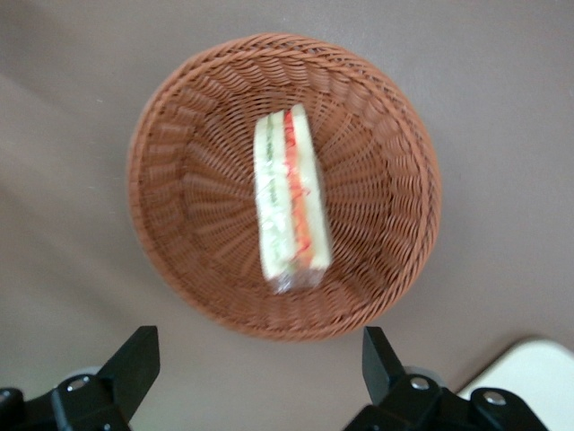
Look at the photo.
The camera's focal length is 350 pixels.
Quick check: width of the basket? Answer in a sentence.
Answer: The width of the basket is 28.7 cm.
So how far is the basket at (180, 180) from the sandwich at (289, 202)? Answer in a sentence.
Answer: In the real scene, the basket and the sandwich are separated by 15.3 cm, point to point.
